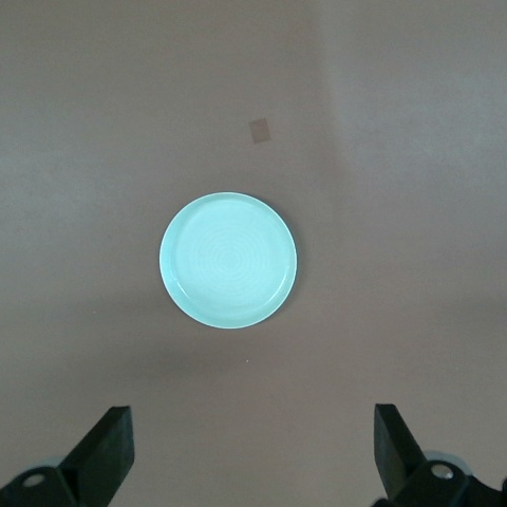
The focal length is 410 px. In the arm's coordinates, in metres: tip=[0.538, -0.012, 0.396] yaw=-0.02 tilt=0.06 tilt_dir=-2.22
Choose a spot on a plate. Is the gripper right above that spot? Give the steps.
Plate: at (227, 247)
Going straight down, the gripper lands at: (284, 263)
Offset right in the image ≈ -0.077 m
Offset up in the image ≈ 0.021 m
Image right, in the arm's axes = (cos(yaw), sin(yaw)) = (cos(-0.02), sin(-0.02)) = (1.000, -0.020)
Image up, in the arm's axes = (-sin(yaw), cos(yaw)) = (0.020, 1.000)
Move = offset right * image right + offset up * image up = -0.077 * (1.000, -0.020) + 0.021 * (0.020, 1.000) = (-0.077, 0.023) m
New position = tip + move = (0.538, -0.012) + (-0.077, 0.023) = (0.461, 0.011) m
Distance to move = sqrt((-0.077)^2 + 0.023^2) = 0.080 m
Lined up (within 0.02 m)? 0.080 >= 0.02, so no
